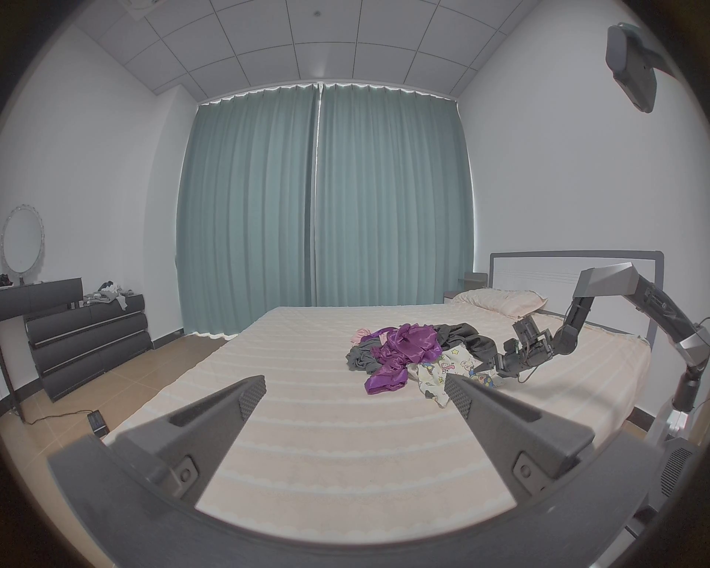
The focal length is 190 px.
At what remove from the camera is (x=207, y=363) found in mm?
556

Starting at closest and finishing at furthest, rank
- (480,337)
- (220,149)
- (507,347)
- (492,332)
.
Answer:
(507,347) → (480,337) → (492,332) → (220,149)

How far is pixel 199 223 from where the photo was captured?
163.4cm

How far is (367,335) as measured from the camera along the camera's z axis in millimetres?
753

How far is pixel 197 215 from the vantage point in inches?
63.81

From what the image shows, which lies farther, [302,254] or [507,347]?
[302,254]

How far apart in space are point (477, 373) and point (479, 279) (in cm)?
163.8

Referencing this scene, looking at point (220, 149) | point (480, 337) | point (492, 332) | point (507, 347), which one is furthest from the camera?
point (220, 149)

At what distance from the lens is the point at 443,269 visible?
1.91 metres

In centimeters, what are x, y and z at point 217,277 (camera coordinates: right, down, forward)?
(-140.4, -6.3, 171.4)

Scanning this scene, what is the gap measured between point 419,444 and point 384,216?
1.79m

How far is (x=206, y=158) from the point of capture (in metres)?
1.55

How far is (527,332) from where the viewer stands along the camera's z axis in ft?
1.11

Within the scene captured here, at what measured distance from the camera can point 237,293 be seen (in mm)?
1747

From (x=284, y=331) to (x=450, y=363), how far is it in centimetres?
77.6

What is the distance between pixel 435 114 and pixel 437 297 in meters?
2.17

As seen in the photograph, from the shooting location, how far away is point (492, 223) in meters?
1.58

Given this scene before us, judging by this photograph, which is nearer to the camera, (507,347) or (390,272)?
(507,347)

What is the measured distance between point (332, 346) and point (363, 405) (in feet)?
1.21

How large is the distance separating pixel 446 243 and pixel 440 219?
26.4cm

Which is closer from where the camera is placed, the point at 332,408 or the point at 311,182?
the point at 332,408

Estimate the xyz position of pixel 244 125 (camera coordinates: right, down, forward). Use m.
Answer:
(-1.215, -1.759, 1.554)

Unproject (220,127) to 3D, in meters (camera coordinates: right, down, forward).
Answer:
(-1.538, -1.802, 1.524)
